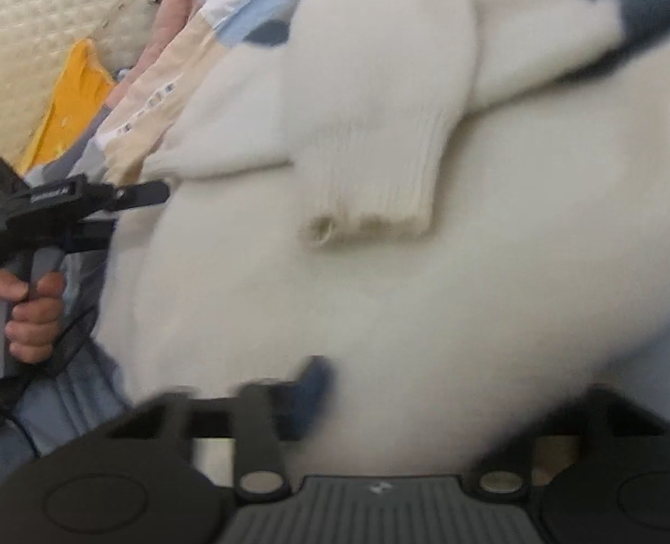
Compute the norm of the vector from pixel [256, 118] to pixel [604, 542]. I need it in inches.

10.8 in.

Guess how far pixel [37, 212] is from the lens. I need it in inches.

9.8 in.

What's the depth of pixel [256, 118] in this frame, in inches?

10.1 in.

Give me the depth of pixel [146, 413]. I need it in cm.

8.1 cm.

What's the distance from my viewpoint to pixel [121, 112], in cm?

52.7 cm.

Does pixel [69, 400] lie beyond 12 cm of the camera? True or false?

True.

